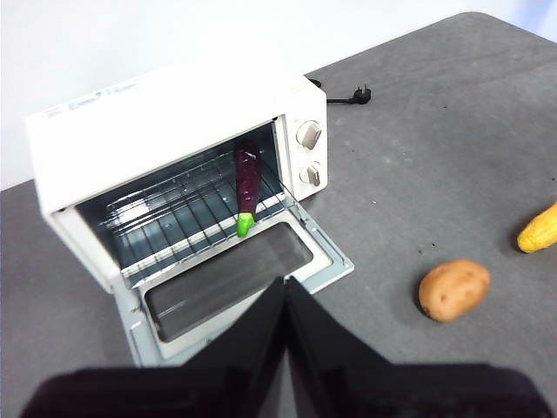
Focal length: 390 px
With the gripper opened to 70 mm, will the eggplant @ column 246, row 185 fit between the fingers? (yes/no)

yes

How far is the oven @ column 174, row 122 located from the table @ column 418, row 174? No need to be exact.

around 412 mm

